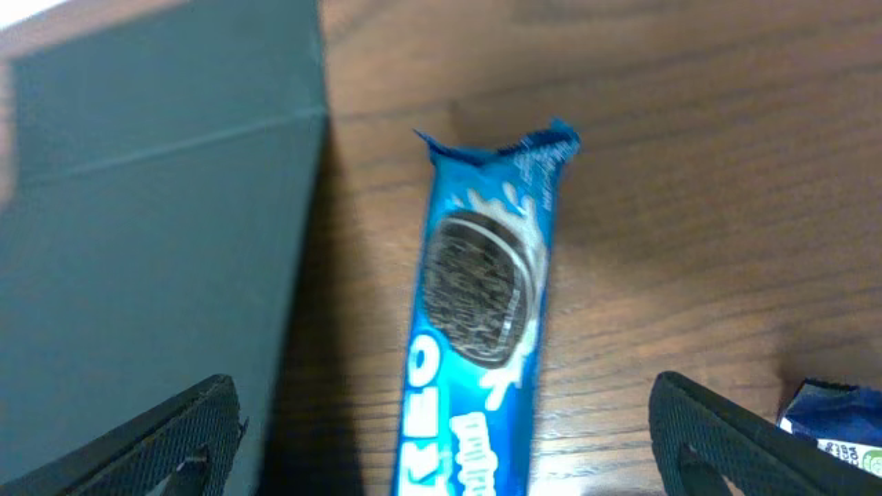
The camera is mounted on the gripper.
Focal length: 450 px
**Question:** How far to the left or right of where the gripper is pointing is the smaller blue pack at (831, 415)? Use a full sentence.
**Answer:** In the left-right direction, the smaller blue pack at (831, 415) is displaced from the claw by 0.113 m to the right.

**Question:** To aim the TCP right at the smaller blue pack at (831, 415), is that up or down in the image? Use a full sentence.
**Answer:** Per the wrist feed, pointing the jaws at the smaller blue pack at (831, 415) needs a move down.

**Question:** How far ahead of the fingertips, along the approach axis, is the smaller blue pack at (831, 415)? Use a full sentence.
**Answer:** The fingertips would draw level with the smaller blue pack at (831, 415) after a forward move of 0.024 m.

